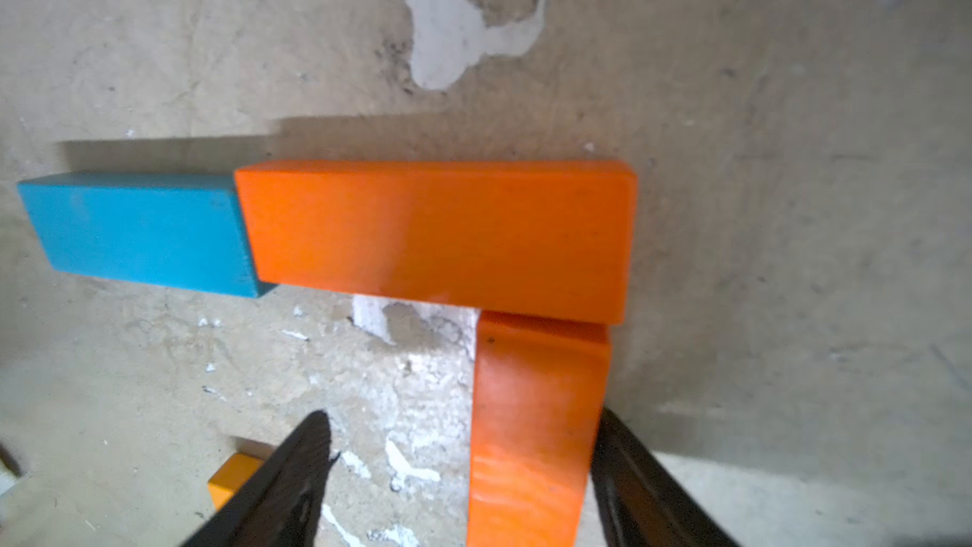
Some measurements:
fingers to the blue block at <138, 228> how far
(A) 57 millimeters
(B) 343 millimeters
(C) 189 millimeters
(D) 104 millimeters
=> D
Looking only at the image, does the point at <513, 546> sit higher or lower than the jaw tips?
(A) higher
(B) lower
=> B
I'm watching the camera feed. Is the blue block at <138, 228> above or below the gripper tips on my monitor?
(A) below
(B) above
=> B
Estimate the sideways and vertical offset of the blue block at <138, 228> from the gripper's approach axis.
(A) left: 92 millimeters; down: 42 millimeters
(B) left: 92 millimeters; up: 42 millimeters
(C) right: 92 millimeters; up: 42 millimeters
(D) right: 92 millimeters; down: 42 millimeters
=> B
